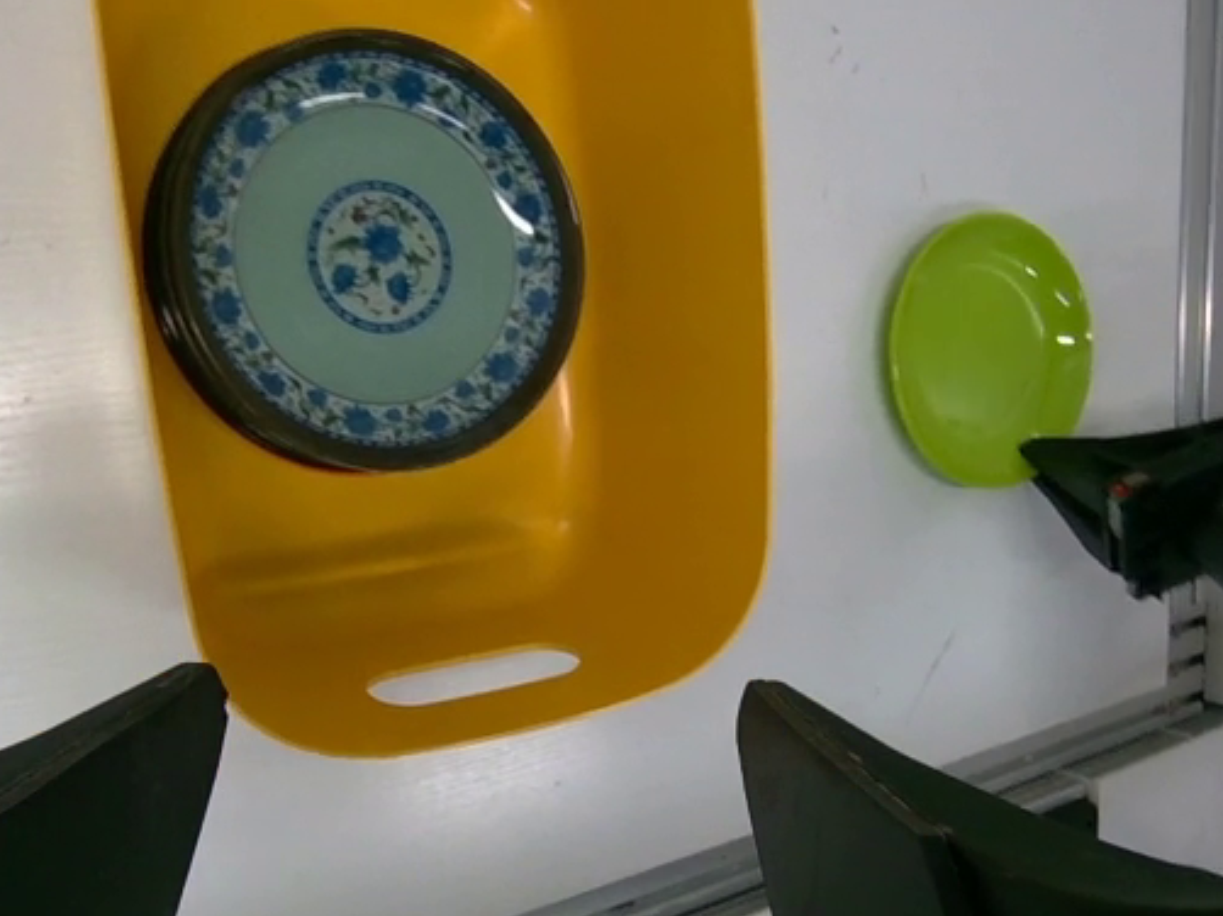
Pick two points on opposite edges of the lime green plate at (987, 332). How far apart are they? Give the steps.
Actual size ≈ 15.2 cm
Edge pixels: (990, 213), (990, 486)
Apparent size = 486 - 213 = 273 px
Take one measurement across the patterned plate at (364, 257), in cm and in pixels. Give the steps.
Actual size ≈ 15.8 cm
Edge pixels: (147, 250), (581, 250)
Apparent size = 581 - 147 = 434 px
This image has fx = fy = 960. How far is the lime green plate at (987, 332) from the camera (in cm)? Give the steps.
Depth = focal length * actual size / apparent size = 960 * 15.2 / 273 = 53.5 cm
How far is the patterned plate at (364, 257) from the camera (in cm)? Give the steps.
Depth = focal length * actual size / apparent size = 960 * 15.8 / 434 = 34.9 cm
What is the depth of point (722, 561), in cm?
37.5
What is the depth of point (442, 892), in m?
0.44
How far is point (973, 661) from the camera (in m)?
0.58
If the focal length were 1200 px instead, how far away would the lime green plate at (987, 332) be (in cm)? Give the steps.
Depth = focal length * actual size / apparent size = 1200 * 15.2 / 273 = 66.8 cm
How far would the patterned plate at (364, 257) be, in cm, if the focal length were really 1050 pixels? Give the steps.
Depth = focal length * actual size / apparent size = 1050 * 15.8 / 434 = 38.2 cm
